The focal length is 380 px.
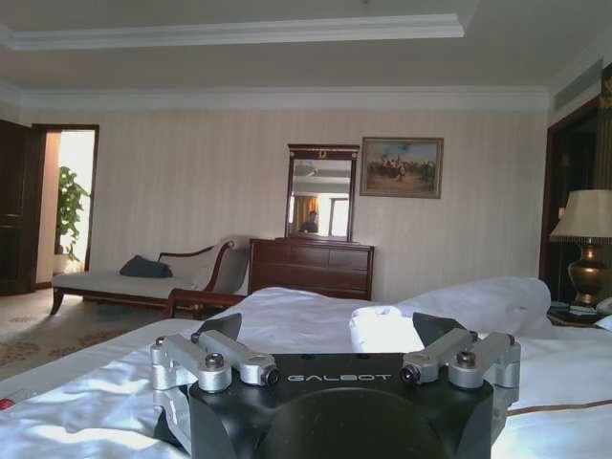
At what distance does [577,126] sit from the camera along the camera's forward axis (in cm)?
296.3

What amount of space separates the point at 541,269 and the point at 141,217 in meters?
3.974

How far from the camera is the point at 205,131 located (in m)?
3.992

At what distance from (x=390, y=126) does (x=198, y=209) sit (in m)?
2.133

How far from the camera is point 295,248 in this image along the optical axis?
132.70 inches

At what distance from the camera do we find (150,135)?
160.96 inches

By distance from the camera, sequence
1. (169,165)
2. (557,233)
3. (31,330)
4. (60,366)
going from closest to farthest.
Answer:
(60,366)
(557,233)
(31,330)
(169,165)

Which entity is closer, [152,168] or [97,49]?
[97,49]

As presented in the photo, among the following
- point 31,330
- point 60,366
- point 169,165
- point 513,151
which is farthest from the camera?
point 169,165

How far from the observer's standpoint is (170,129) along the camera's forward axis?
13.301ft

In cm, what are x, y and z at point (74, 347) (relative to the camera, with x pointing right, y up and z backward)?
(-161.6, -80.5, -263.4)

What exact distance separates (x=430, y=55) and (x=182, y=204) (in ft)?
9.044

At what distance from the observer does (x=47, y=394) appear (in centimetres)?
62.3

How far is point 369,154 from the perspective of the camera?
3.677 metres

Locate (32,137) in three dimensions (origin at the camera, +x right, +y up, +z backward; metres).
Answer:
(-3.034, 1.067, -4.205)

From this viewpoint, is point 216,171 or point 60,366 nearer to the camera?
point 60,366

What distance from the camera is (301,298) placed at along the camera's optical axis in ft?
5.637

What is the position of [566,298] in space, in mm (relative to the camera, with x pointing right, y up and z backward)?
(2203, -557, -3146)

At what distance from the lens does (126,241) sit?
4.107 metres

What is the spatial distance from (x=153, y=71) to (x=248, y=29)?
3.901 feet

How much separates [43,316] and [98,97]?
240.2cm

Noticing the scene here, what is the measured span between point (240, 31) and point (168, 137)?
1.575 m

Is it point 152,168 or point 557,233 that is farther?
point 152,168
